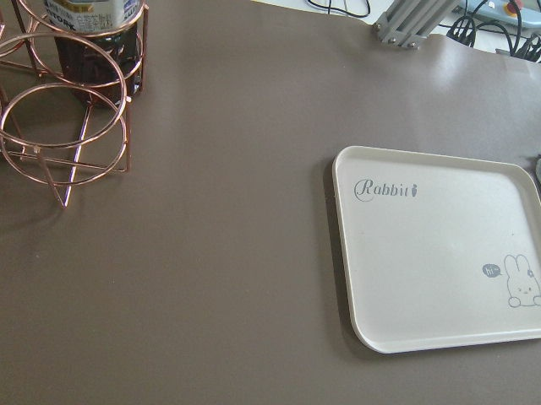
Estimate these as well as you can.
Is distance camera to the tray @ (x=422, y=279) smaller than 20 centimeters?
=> No.
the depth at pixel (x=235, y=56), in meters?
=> From the viewpoint of this photo, pixel (x=235, y=56) is 0.444 meters away.
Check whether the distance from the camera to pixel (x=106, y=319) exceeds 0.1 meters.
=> Yes.
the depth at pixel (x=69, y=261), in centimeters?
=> Pixel (x=69, y=261) appears at a camera distance of 31.7 centimeters.
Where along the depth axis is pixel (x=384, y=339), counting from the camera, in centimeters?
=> Pixel (x=384, y=339) lies at roughly 38.6 centimeters from the camera.
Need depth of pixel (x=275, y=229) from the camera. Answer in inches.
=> The z-distance from the camera to pixel (x=275, y=229) is 15.3 inches.
